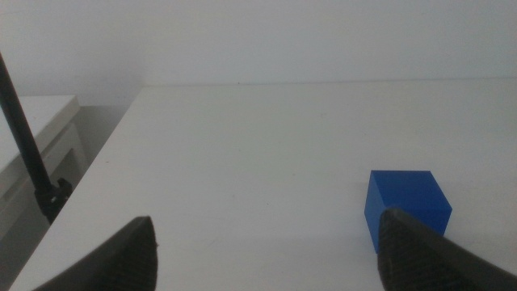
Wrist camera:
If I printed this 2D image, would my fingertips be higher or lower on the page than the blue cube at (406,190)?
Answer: Lower
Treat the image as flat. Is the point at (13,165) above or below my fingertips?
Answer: Above
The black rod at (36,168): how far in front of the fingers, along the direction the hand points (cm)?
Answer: Roughly 29.7 centimetres
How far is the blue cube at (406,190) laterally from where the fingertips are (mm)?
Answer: 117 millimetres right
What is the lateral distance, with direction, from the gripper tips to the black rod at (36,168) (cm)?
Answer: 26.6 centimetres left
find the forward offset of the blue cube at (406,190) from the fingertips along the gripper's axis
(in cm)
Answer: Roughly 16.5 centimetres
